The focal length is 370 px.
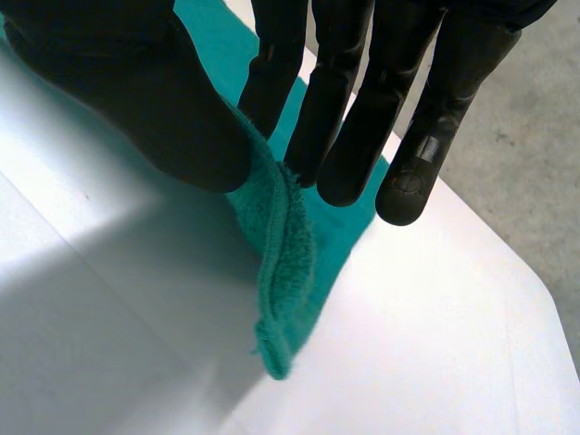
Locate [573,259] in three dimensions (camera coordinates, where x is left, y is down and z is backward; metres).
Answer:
(-0.442, 0.066, -0.567)

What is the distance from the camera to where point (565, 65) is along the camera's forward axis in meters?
0.482

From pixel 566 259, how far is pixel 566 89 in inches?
10.26

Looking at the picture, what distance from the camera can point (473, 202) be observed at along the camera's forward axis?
597mm

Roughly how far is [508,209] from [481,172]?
0.074 meters

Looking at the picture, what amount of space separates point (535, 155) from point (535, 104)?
75mm

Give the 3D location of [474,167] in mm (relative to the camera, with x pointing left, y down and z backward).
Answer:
(-293, -79, -577)

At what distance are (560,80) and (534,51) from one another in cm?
5.2

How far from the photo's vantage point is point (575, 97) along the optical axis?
1.607 ft

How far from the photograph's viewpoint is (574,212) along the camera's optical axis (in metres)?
0.542

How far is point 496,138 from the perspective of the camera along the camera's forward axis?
548 millimetres

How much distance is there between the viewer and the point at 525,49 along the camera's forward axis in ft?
1.616

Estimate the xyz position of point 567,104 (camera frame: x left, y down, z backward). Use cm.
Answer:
(-38.0, -15.6, -49.7)

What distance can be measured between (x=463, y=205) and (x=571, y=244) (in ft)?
0.556

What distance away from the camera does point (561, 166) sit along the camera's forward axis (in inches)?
20.73

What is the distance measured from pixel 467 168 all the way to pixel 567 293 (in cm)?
26.1

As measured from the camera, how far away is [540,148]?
20.84 inches

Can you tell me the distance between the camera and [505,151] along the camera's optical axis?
21.63 inches
